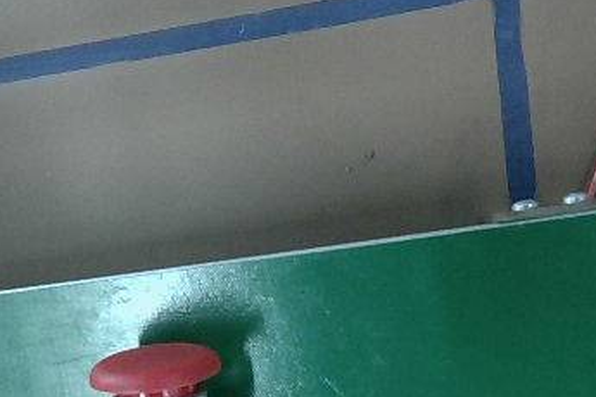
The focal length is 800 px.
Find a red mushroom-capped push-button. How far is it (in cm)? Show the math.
Location: (158, 375)
Opposite edges: (90, 375), (215, 375)
Apparent span = 215 − 90 = 125 px
Real span ≈ 3.8 cm
Distance from the camera = focal length × real span ÷ apparent span = 800 × 3.8 ÷ 125 = 24.3 cm
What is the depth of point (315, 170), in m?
0.315
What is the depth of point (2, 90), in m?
0.340
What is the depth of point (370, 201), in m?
0.311
